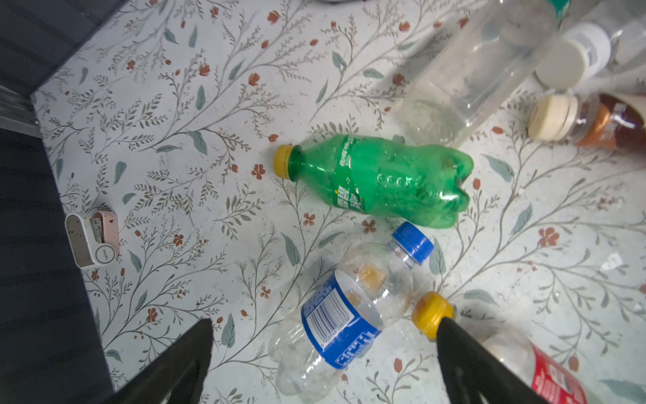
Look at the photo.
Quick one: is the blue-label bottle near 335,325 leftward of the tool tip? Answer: no
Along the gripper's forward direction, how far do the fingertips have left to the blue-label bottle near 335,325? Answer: 4.9 cm
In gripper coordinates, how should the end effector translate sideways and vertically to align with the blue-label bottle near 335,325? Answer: right: 1.0 cm, down: 6.2 cm
